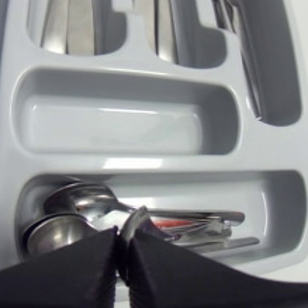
Depth-wise, the point at (231, 132) or the point at (51, 68): which comes first?
=> the point at (51, 68)
what depth is the point at (207, 99) at
Give it in meters. Roughly is fine.
=> 0.20 m
what is distance of the point at (6, 145) to the camera
Give it in meters. Roughly is fine.
=> 0.13 m
Which is farther from the spot the photo was taken from, the point at (16, 97) or the point at (83, 6)?
=> the point at (83, 6)
Find the real distance, not the image one, between the point at (16, 97) and the point at (207, 99). Give it in meters. Roughly is fine.
=> 0.11 m
How far are the point at (6, 145) and the point at (231, 132) from each other (meters)? Roughly is fine.
=> 0.13 m
Compute the depth of the point at (7, 127) in camera coordinates. Give it in meters. Roughly is fine.
=> 0.14 m
How far would I have to move to get from the point at (7, 127) to the point at (83, 6) in a straight line (meters)? Roughly is fine.
=> 0.12 m
